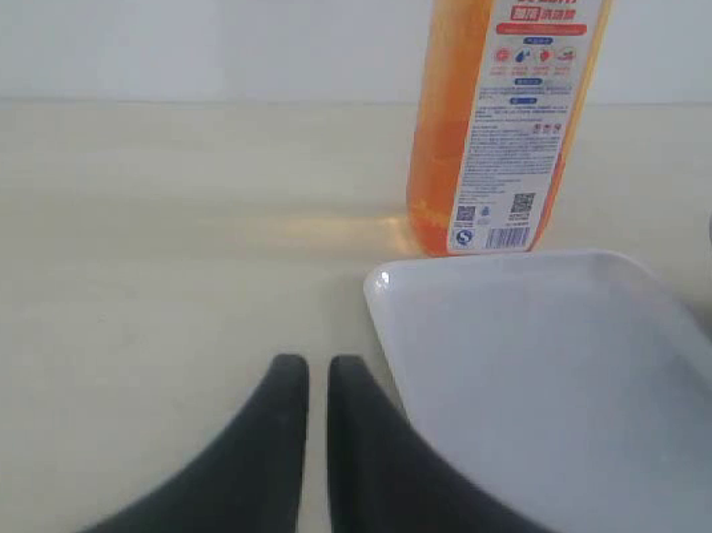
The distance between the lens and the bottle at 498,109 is 361 mm.
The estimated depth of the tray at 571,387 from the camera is 367 mm.
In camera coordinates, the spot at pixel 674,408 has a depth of 361 mm.
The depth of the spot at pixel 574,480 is 319 mm.
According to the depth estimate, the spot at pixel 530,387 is 364 mm from the camera.
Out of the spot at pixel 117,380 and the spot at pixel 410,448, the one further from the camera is the spot at pixel 117,380.
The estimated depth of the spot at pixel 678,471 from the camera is 328 mm.
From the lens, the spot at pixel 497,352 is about 385 mm away.
